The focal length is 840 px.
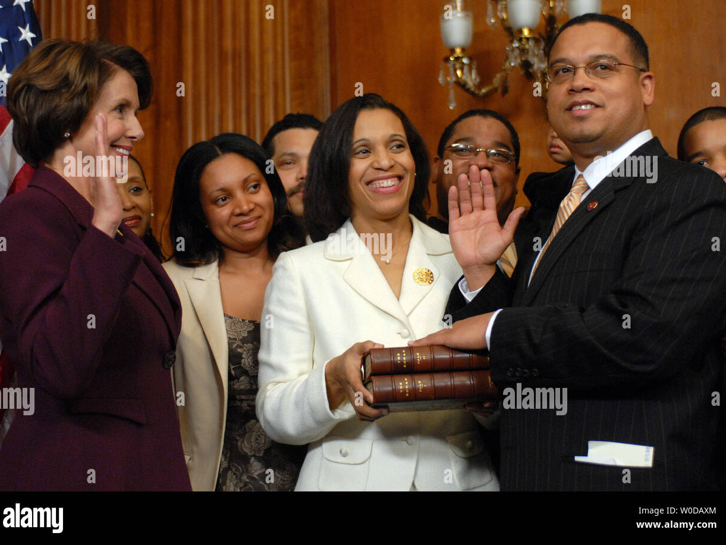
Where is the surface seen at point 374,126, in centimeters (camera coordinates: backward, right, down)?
(-276, 4, -48)

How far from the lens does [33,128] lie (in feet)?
6.98

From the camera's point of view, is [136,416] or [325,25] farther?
[325,25]

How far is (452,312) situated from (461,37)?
233cm

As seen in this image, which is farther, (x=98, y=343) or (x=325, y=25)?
(x=325, y=25)

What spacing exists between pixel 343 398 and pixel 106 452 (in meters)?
0.66

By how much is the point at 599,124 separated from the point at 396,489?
1.15 m

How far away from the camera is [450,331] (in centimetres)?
217

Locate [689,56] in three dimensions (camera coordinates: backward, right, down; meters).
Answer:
(-4.21, 1.64, -1.09)

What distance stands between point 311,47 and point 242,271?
7.97 feet

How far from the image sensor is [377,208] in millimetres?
2703

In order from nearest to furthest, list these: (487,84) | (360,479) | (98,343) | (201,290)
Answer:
(98,343)
(360,479)
(201,290)
(487,84)

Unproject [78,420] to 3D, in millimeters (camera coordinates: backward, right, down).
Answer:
(-2023, -688, 359)

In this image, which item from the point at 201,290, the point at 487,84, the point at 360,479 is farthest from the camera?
the point at 487,84

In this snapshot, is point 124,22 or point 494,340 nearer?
point 494,340

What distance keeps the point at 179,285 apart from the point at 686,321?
1.88 m

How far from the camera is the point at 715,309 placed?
190cm

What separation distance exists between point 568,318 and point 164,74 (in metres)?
3.53

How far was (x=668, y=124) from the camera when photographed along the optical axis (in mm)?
4209

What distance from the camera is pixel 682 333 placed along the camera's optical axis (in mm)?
1872

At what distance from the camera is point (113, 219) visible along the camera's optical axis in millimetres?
1936

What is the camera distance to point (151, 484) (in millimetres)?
2127

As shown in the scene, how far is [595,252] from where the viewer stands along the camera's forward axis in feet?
6.75
